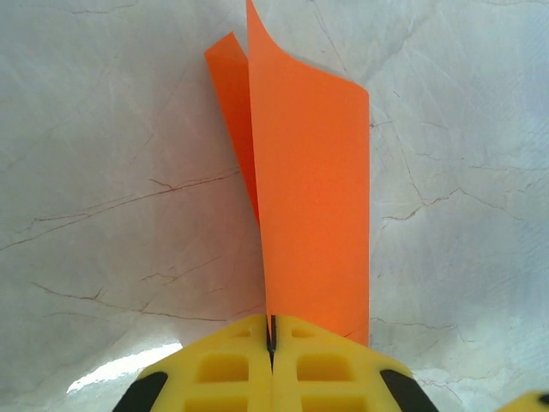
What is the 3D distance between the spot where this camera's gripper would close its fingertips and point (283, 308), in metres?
0.04

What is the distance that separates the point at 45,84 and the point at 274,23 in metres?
0.08

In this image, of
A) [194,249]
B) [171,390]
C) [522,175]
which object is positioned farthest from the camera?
[522,175]

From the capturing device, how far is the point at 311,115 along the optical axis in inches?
5.23

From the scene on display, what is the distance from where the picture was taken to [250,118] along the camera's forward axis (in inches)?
4.67

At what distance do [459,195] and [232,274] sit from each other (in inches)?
5.95

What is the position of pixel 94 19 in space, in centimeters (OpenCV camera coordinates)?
(-4.9, -5.2, 9.3)

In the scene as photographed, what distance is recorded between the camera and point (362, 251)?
0.515 ft

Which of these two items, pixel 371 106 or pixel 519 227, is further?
pixel 519 227

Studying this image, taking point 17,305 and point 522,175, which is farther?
point 522,175

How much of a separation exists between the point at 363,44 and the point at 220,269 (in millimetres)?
114

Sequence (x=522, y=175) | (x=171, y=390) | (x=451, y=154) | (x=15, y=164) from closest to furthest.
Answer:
(x=171, y=390)
(x=15, y=164)
(x=451, y=154)
(x=522, y=175)

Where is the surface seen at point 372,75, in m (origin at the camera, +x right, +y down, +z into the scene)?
(0.047, -0.059, 0.152)

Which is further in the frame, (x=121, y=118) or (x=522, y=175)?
(x=522, y=175)

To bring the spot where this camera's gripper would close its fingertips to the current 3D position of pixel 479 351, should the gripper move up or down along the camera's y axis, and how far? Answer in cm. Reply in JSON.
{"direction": "down", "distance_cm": 6.4}

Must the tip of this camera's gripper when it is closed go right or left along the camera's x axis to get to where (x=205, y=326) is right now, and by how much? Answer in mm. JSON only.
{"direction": "left", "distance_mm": 23}

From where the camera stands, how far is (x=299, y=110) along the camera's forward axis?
129mm

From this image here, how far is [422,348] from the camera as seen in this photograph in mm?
191

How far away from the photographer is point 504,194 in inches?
9.03

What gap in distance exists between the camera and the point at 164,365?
6.5 centimetres

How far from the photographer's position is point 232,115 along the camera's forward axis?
116mm

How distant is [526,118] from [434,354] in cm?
17.8

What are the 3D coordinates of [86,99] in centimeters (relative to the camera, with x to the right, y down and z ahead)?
(-5.1, -3.0, 9.3)

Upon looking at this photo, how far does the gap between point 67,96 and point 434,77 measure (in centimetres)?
17.1

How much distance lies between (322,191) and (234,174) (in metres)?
0.04

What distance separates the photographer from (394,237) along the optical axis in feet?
0.56

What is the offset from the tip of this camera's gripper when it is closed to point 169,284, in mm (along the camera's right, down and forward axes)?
(-34, -10, 17)
